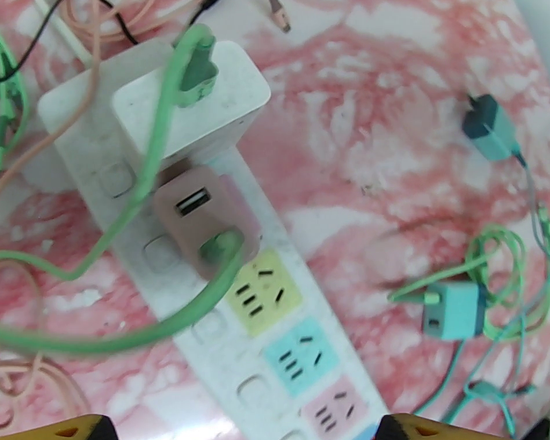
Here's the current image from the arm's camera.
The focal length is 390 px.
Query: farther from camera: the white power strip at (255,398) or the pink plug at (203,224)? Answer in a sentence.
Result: Between the pink plug at (203,224) and the white power strip at (255,398), the one that lies farther from the camera is the white power strip.
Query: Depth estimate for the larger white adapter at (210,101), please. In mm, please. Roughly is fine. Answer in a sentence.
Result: The image puts the larger white adapter at (210,101) at a depth of 133 mm.
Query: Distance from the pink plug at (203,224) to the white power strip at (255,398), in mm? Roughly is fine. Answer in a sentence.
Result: The actual distance between the white power strip at (255,398) and the pink plug at (203,224) is close to 102 mm.
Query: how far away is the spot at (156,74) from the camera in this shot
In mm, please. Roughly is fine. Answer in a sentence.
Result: In camera coordinates, the spot at (156,74) has a depth of 127 mm.
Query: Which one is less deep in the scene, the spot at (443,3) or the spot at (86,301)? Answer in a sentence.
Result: Weighing the spot at (443,3) against the spot at (86,301) for camera distance, the nearer is the spot at (86,301).
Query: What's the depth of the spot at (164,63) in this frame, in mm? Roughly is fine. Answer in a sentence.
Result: The camera sees the spot at (164,63) at a depth of 186 mm.
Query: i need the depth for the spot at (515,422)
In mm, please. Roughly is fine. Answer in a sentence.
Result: Looking through the camera, the spot at (515,422) is about 306 mm away.
